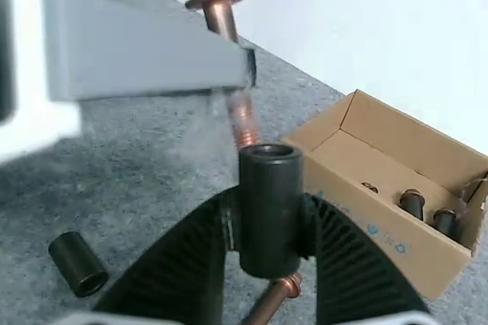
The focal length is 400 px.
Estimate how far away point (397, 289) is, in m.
0.085
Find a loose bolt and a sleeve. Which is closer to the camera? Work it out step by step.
Loose bolt: at (268, 307), depth ≈ 22.7 cm
Sleeve: at (268, 208), depth ≈ 11.0 cm
Comparison: 11.0 < 22.7
Closer to the camera: sleeve
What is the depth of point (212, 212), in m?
0.109
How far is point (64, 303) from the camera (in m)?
0.206
